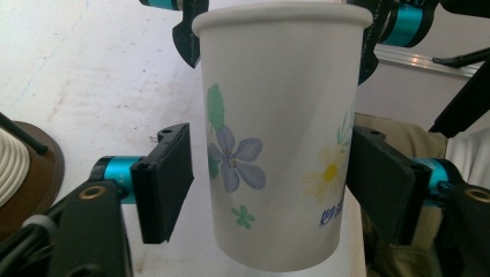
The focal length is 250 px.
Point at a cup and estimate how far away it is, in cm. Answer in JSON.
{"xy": [281, 46], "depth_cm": 5.5}
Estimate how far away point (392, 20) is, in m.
0.088
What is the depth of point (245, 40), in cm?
5.6
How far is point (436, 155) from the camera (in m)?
0.306
